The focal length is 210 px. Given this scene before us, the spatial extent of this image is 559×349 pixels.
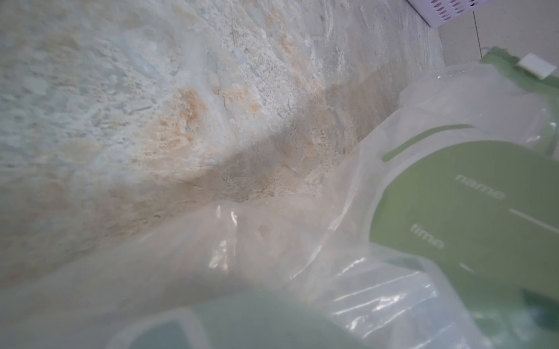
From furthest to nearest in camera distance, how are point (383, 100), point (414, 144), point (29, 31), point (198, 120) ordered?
point (383, 100), point (414, 144), point (198, 120), point (29, 31)

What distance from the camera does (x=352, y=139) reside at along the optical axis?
7.30 inches

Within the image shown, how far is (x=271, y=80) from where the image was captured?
12.7cm

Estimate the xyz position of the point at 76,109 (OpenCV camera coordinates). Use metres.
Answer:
(-0.064, -0.019, 0.062)

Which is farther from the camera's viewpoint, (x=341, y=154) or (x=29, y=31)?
(x=341, y=154)

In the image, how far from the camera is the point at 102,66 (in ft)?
0.23

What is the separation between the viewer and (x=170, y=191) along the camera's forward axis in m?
0.08

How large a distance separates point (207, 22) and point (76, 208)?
9.0 centimetres

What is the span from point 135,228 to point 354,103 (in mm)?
184

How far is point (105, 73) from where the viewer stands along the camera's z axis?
6.9 centimetres

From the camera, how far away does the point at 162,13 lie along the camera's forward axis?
0.09 metres

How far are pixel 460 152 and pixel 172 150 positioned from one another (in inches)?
5.80

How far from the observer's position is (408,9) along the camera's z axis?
30.9 centimetres

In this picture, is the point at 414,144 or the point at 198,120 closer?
the point at 198,120

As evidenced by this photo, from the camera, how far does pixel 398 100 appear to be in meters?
0.25

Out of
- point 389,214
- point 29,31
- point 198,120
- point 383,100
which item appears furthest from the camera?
point 383,100

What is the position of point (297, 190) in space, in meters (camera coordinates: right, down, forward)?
(0.010, 0.010, 0.132)

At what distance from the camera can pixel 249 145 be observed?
112 millimetres

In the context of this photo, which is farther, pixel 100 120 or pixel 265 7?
pixel 265 7

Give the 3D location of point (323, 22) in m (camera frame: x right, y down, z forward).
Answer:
(0.032, -0.109, 0.171)

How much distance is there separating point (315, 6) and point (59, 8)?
0.512ft

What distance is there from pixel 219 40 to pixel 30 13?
0.212ft

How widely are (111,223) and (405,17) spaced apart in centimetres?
37.9
